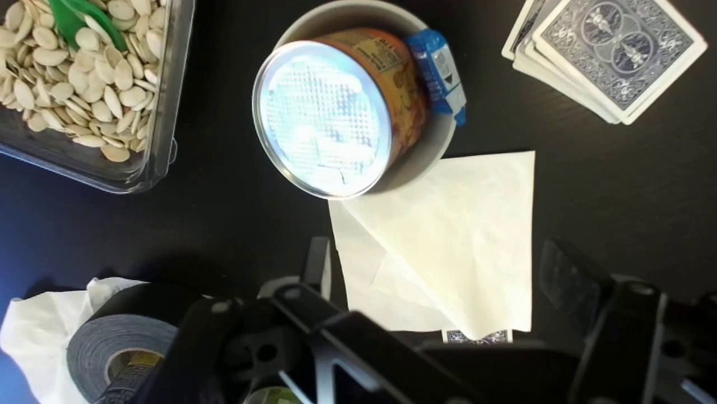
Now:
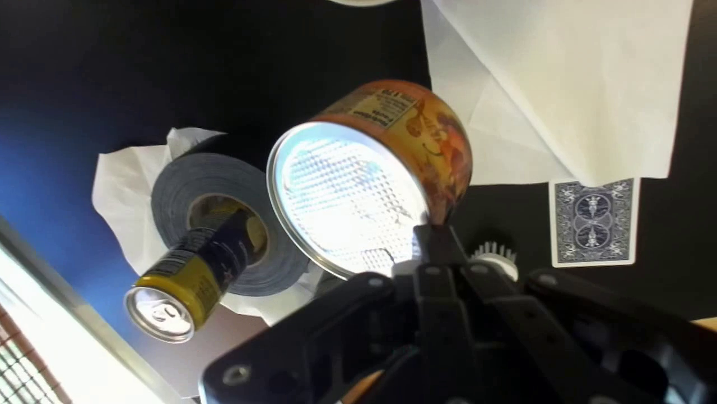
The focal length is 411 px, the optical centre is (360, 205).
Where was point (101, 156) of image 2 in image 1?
[12, 303]
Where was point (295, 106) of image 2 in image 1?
[217, 264]
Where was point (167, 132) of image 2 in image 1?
[88, 281]
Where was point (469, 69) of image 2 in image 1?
[369, 245]
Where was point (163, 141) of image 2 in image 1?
[83, 288]
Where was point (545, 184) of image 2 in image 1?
[439, 331]
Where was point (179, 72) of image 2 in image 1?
[103, 231]
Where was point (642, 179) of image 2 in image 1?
[512, 330]
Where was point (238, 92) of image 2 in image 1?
[162, 250]
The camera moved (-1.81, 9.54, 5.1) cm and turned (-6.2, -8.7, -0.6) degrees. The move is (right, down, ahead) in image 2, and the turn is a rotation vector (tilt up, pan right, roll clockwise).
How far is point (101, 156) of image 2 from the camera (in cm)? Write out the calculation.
Match in image 1: (12, 303)
Lens distortion: small
With the camera's turn undone = (12, 303) rotated by (6.2, 8.7, 0.6) degrees = (112, 246)
Parallax in y = 246 - 156 = 90 px
Pixels from centre = 246 - 205 = 41 px
Depth = (focal length · move down - pixels from centre · move ahead) / parallax = (411 · 9.54 - 41 · 5.1) / 90 = (3920.94 - 209.1) / 90 = 3711.84 / 90 = 41.2 cm
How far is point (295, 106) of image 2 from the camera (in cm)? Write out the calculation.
Match in image 1: (217, 264)
Lens distortion: small
With the camera's turn undone = (217, 264) rotated by (6.2, 8.7, 0.6) degrees = (285, 217)
Parallax in y = 217 - 106 = 111 px
Pixels from centre = 217 - 205 = 12 px
Depth = (focal length · move down - pixels from centre · move ahead) / parallax = (411 · 9.54 - 12 · 5.1) / 111 = (3920.94 - 61.2) / 111 = 3859.74 / 111 = 34.8 cm
